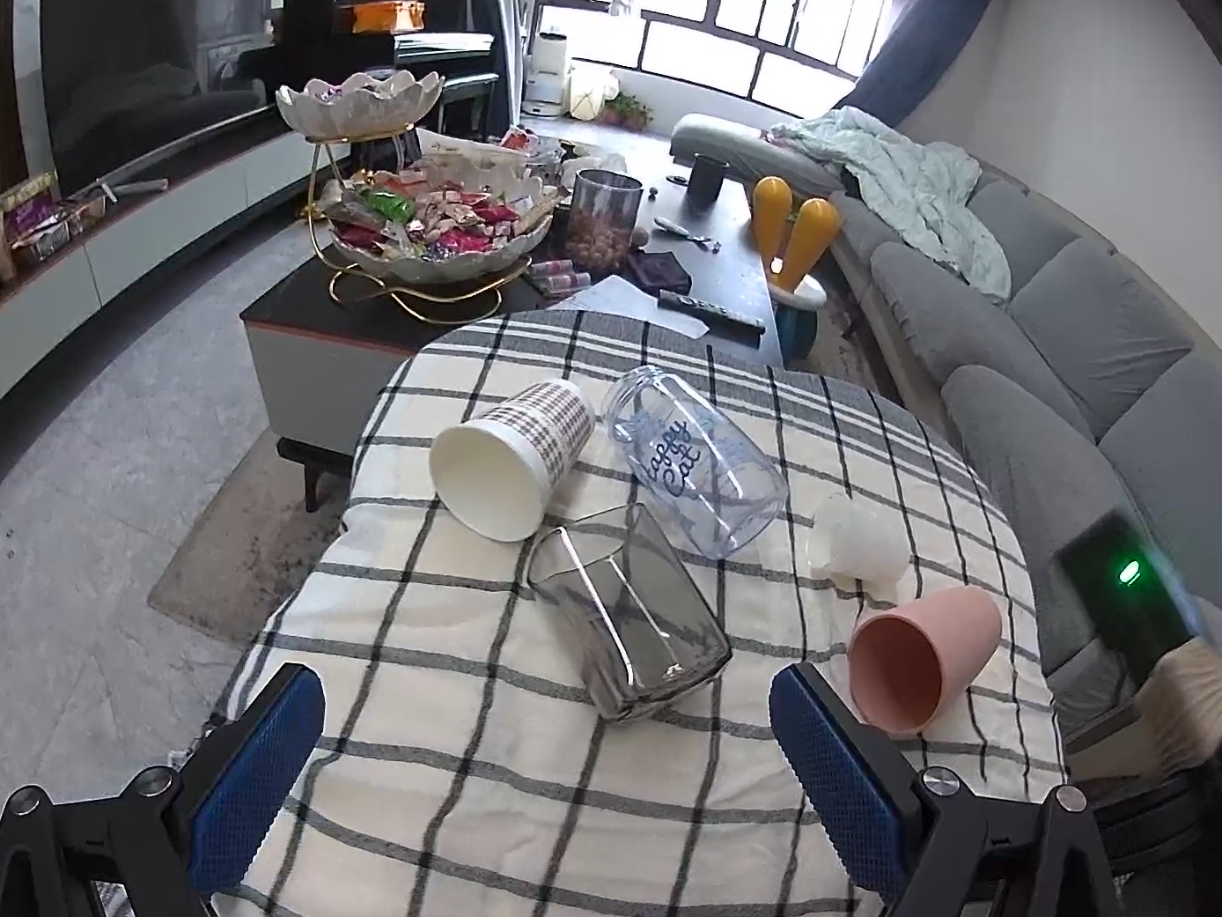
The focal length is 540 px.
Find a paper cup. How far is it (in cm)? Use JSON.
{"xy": [496, 467], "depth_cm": 27.9}
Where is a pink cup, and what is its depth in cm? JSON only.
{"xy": [912, 657], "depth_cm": 27.0}
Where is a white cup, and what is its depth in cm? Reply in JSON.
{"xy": [858, 542], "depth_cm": 30.1}
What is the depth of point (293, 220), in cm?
169.5
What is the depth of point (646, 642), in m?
0.23
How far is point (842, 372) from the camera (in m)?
1.46
